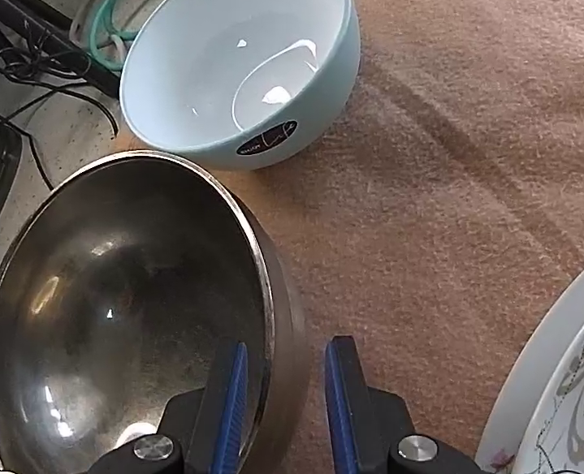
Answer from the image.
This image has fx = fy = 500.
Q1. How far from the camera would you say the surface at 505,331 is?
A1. Roughly 0.169 meters from the viewpoint.

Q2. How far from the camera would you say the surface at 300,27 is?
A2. Roughly 0.210 meters from the viewpoint.

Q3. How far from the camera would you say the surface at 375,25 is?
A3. Roughly 0.236 meters from the viewpoint.

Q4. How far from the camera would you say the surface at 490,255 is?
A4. Roughly 0.180 meters from the viewpoint.

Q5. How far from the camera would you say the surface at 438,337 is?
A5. Roughly 0.179 meters from the viewpoint.

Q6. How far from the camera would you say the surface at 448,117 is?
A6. Roughly 0.200 meters from the viewpoint.

